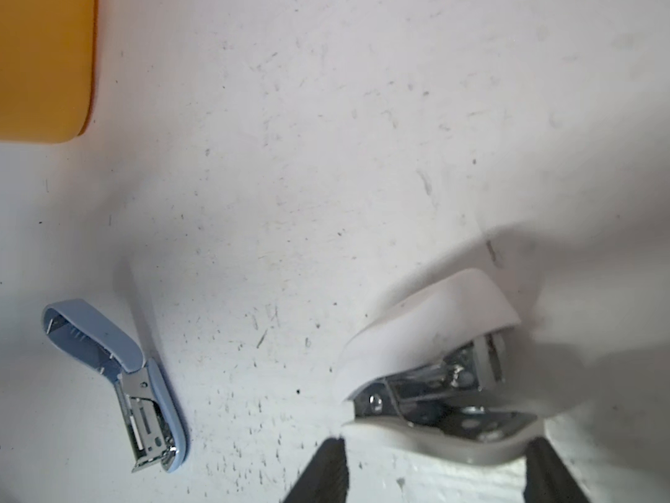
Point (157, 112): less than 0.4 m from camera? Answer yes or no.
Yes.
Point (246, 131): less than 0.3 m from camera? Answer yes or no.
Yes.
Point (422, 276): less than 0.08 m from camera? Answer yes or no.
No.
Point (70, 422): less than 0.2 m from camera? Answer yes or no.
No.
Point (615, 121): less than 0.04 m from camera? Answer yes or no.
No.
Point (591, 53): less than 0.19 m from camera? Answer yes or no.
Yes.
Under 0.04 m from the camera, point (633, 190)? Answer yes or no.
No.
Measure how far point (246, 131) and point (157, 112) are from each other. Reply in plain English.
roughly 0.099 m
